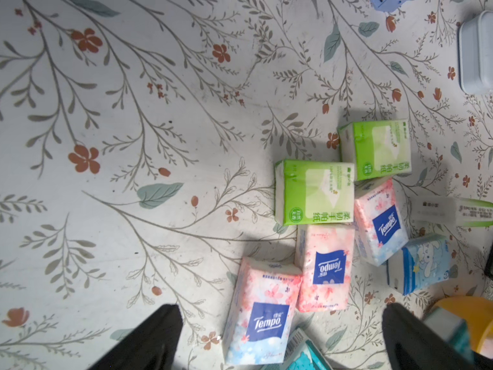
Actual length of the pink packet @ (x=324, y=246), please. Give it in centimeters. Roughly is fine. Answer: 7cm.
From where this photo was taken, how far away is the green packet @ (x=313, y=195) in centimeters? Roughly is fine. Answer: 19cm.
